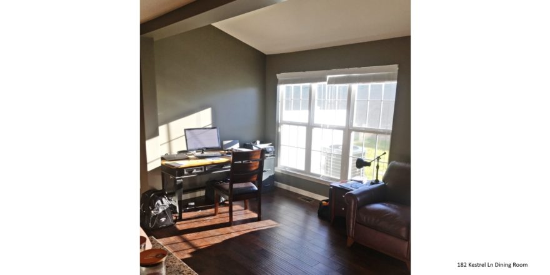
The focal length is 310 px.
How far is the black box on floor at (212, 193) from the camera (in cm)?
414.8
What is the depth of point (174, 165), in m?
3.375
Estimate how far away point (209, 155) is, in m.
3.868
